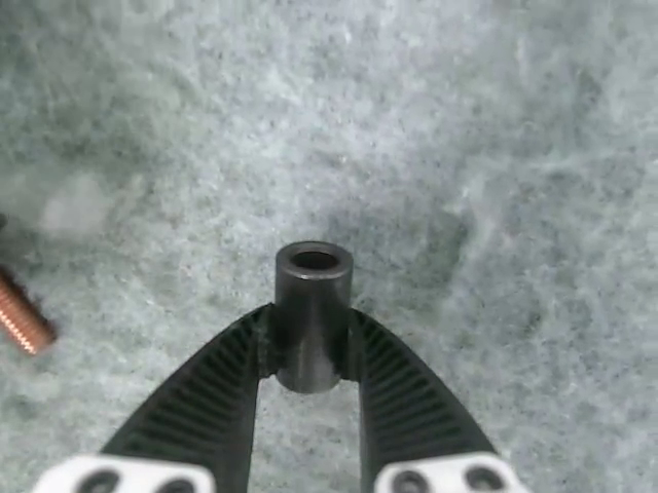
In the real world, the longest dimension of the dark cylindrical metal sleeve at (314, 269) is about 3.9 centimetres.
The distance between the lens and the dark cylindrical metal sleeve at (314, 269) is 12.2 centimetres.
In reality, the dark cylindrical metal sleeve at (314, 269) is 1.9 centimetres wide.
